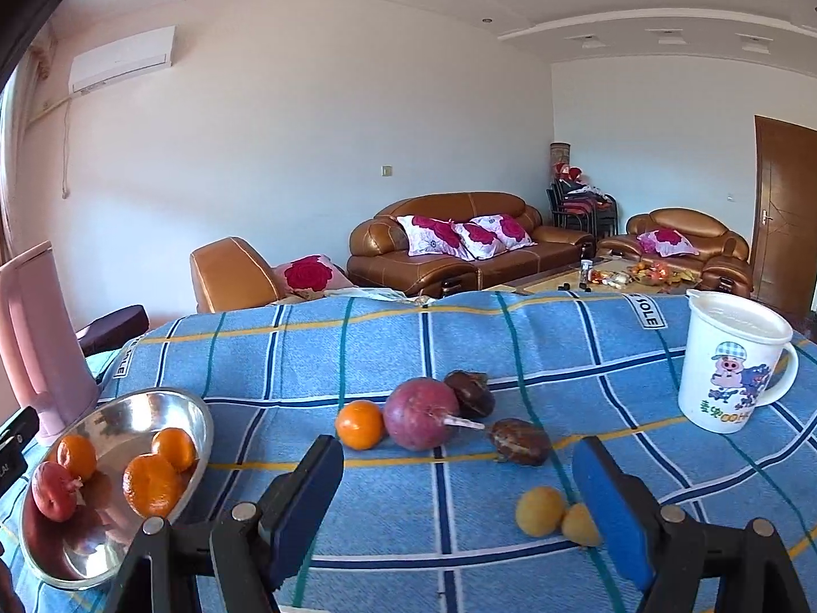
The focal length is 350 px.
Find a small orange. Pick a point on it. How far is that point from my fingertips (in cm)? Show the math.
Where the fingertips would meet: at (458, 442), depth ≈ 12.9 cm
Small orange: at (358, 422), depth ≈ 23.6 cm
Ahead = object depth - fingertip depth = 23.6 - 12.9 = 10.7 cm
Right of the fingertips ≈ -6.9 cm
Down from the fingertips ≈ 1.7 cm
Total distance = √(ahead² + right² + down²) = √(10.7² + (-6.9)² + 1.7²) = 12.8 cm
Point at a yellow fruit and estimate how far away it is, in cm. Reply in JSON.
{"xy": [539, 510], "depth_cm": 16.9}
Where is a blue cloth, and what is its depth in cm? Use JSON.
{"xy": [431, 587], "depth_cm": 14.6}
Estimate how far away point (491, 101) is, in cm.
308.5
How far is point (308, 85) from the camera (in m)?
1.899
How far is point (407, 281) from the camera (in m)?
2.062
